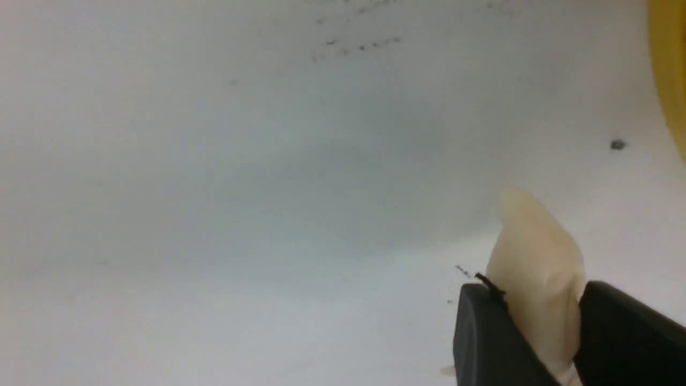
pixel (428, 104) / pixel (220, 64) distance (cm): 6
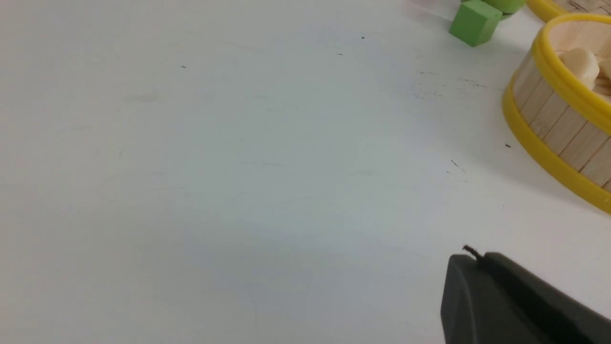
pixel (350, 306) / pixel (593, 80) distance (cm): 31
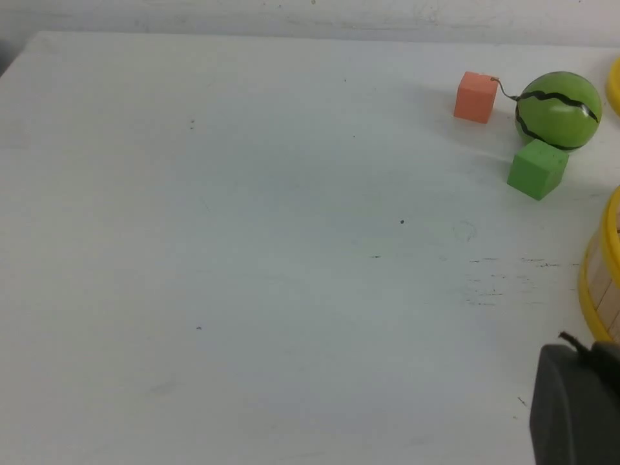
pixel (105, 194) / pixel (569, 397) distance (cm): 48
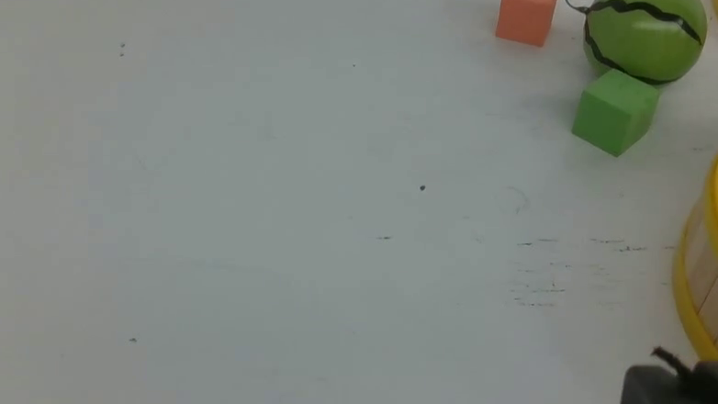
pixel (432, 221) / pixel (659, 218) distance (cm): 13
